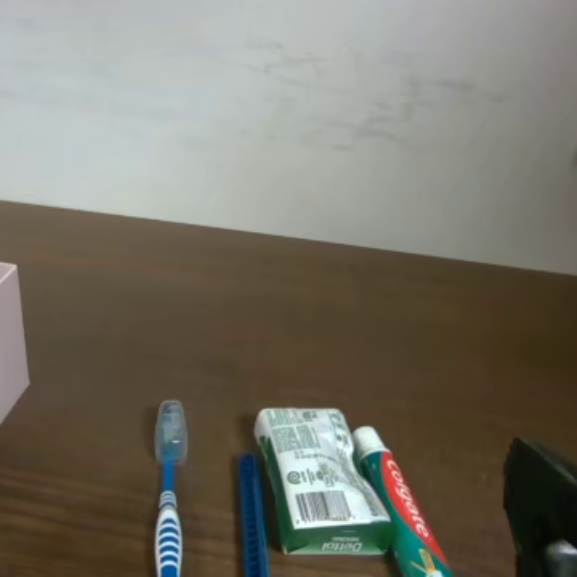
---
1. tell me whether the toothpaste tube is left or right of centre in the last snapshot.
Right
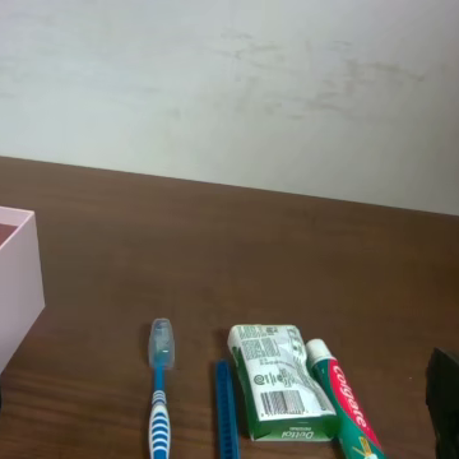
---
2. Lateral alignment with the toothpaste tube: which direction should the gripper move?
Right
